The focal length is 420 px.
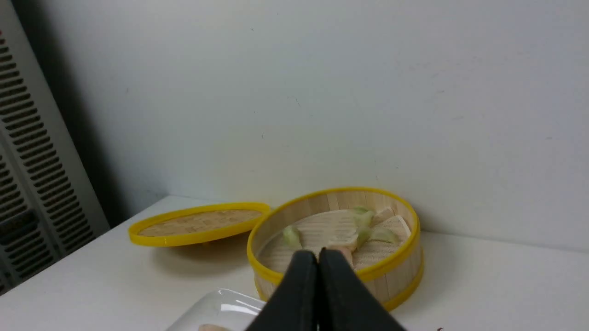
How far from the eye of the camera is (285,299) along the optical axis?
87 mm

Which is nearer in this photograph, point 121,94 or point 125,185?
point 121,94

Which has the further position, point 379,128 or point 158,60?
point 158,60

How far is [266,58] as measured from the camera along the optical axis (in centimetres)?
72.9

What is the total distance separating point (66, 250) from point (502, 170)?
1069mm

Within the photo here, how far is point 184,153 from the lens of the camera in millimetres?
976

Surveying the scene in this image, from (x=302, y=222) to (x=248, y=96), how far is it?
26.0cm

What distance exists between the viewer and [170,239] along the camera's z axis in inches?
26.78

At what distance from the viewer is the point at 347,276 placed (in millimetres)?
98

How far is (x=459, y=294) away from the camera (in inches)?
21.64

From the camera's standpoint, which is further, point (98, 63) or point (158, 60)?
point (98, 63)

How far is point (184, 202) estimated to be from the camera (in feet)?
3.387

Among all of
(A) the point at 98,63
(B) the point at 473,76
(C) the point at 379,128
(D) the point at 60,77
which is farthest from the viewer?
(D) the point at 60,77

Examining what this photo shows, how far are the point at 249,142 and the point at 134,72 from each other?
0.332 meters

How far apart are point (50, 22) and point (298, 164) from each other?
29.28 inches

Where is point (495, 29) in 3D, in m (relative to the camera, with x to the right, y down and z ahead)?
(0.240, -0.180, 0.524)

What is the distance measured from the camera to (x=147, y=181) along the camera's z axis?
1118 millimetres

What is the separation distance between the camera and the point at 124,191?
1211 mm

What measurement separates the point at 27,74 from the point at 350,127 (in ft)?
2.711

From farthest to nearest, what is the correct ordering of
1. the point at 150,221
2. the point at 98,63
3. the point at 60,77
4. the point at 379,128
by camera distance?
the point at 60,77
the point at 98,63
the point at 150,221
the point at 379,128

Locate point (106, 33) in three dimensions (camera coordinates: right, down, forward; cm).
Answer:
(-43.9, -31.1, 93.3)

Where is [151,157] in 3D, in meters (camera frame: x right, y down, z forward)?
(-0.384, -0.039, 1.058)

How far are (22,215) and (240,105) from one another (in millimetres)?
627
